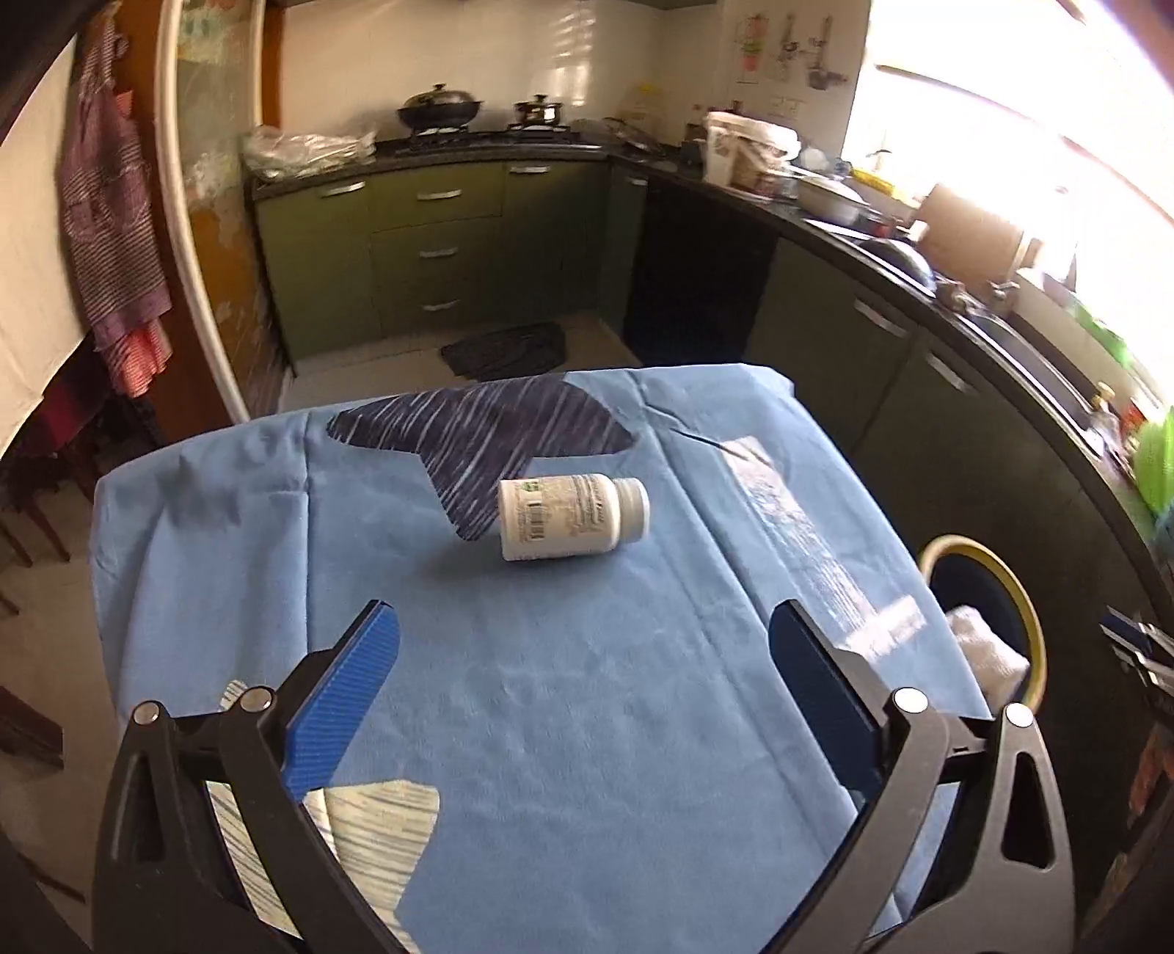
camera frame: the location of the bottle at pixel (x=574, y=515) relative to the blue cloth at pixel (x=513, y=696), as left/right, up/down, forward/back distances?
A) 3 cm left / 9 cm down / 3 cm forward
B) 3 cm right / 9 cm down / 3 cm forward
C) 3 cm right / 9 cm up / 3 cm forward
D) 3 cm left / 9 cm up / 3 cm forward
C
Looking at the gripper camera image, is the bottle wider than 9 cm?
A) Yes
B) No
B
